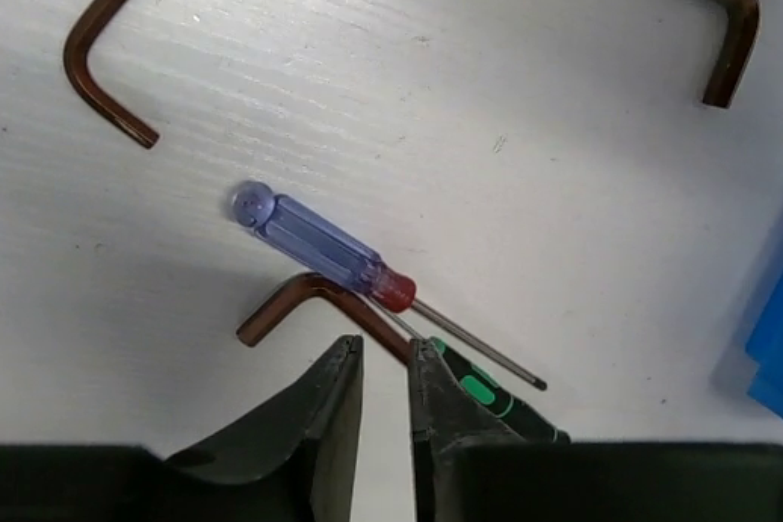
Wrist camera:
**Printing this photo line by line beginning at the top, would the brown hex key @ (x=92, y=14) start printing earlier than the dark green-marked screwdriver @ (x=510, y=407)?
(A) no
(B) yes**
B

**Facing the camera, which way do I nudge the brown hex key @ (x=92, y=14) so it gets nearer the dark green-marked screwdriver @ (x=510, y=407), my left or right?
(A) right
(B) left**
B

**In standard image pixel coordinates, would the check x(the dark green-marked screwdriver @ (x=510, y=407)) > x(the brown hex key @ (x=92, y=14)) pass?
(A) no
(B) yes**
B

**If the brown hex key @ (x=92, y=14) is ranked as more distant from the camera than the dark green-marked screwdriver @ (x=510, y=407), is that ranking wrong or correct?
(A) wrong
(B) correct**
A

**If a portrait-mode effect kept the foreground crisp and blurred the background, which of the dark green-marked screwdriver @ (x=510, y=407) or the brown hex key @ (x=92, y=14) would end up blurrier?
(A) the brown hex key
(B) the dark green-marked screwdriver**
B

